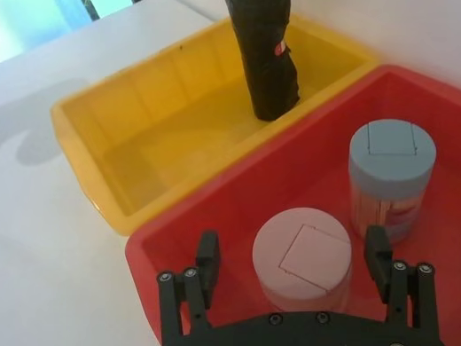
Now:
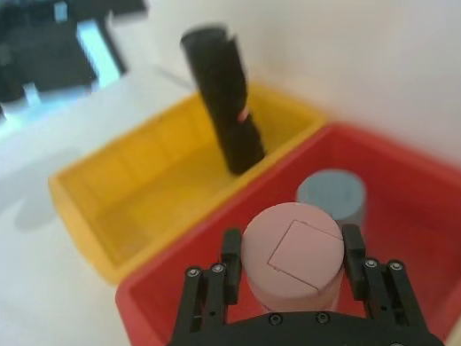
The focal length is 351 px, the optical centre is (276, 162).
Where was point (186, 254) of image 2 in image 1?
[209, 206]
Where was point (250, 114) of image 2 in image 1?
[287, 48]
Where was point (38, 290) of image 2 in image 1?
[40, 230]
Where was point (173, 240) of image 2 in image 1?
[194, 189]
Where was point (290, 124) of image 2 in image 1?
[332, 65]
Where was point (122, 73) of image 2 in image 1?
[136, 0]
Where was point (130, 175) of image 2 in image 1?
[144, 111]
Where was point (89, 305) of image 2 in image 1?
[95, 252]
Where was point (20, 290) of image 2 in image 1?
[21, 229]
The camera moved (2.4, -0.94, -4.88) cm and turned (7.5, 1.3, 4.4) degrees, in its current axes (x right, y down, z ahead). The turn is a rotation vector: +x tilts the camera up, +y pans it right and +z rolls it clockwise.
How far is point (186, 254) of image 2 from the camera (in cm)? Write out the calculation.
In image 1: (209, 206)
Lens distortion: small
Corrected for the turn = (209, 206) rotated by (-7.5, -1.3, -4.4) degrees = (204, 260)
Parallax in x = 204 - 186 = 18 px
Pixels from centre = 204 - 276 = -72 px
Depth = (focal length · move right - pixels from centre · move ahead) / parallax = (351 · 2.4 - (-72) · (-4.88)) / 18 = (842.4 - 351.36) / 18 = 491.04 / 18 = 27.3 cm
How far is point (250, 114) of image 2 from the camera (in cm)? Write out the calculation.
In image 1: (287, 48)
Lens distortion: small
Corrected for the turn = (287, 48) rotated by (-7.5, -1.3, -4.4) degrees = (272, 97)
Parallax in x = 272 - 250 = 22 px
Pixels from centre = 272 - 276 = -4 px
Depth = (focal length · move right - pixels from centre · move ahead) / parallax = (351 · 2.4 - (-4) · (-4.88)) / 22 = (842.4 - 19.52) / 22 = 822.88 / 22 = 37.4 cm
